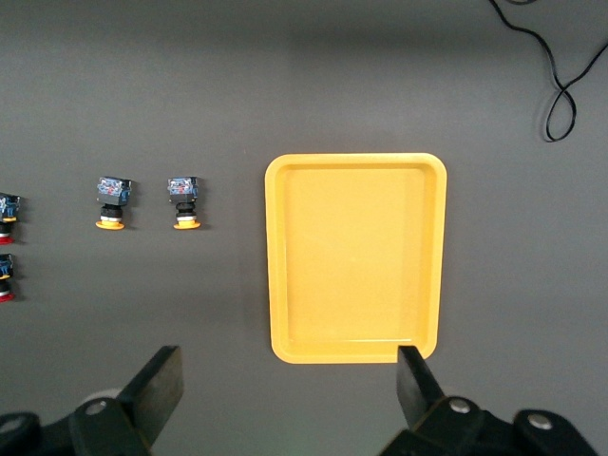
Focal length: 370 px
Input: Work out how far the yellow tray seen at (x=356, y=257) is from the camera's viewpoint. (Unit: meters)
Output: ~0.588m
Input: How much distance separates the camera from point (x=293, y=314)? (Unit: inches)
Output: ~24.0in
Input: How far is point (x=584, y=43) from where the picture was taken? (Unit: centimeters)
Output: ~52.1cm
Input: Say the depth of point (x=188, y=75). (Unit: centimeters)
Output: ~54.1cm
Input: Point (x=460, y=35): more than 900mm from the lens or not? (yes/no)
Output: No
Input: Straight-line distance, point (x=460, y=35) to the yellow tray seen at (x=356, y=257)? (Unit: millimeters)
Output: ~359mm
